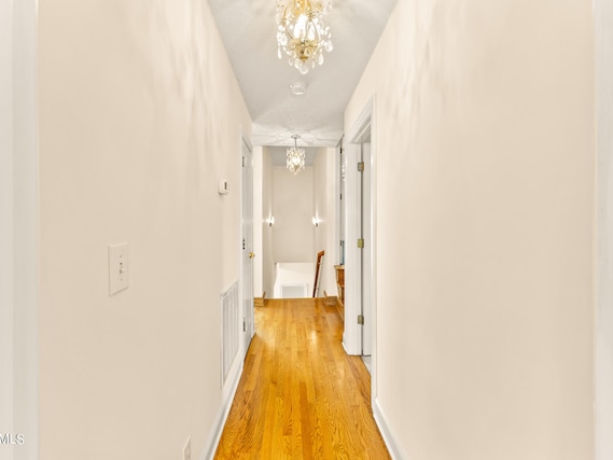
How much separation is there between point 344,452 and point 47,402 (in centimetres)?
170

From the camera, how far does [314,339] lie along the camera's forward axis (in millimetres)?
3745

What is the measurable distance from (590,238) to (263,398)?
2.37m

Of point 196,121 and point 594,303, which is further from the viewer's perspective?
point 196,121

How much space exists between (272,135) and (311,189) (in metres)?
4.27

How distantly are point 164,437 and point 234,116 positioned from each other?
2.19 meters

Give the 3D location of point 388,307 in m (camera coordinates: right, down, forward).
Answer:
(0.48, 0.45, 2.06)

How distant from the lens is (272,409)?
237cm

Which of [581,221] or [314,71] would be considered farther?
[314,71]

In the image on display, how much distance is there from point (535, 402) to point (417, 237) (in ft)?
2.74

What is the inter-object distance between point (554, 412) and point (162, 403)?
114 cm

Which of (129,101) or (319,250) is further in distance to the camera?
(319,250)

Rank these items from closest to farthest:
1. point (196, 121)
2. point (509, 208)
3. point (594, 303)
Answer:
point (594, 303) → point (509, 208) → point (196, 121)

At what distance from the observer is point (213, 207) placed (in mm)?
2062

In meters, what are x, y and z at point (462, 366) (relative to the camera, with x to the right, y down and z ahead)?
(0.50, 0.44, 1.13)

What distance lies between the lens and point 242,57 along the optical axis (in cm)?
243

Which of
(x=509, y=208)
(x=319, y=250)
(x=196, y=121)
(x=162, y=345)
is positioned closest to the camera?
(x=509, y=208)

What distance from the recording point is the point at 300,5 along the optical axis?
146 centimetres

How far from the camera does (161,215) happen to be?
1238mm

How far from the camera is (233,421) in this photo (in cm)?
224

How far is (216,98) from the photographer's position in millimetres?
2070

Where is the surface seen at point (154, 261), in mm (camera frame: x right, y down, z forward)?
(-500, 103, 1179)

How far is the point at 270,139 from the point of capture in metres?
4.65
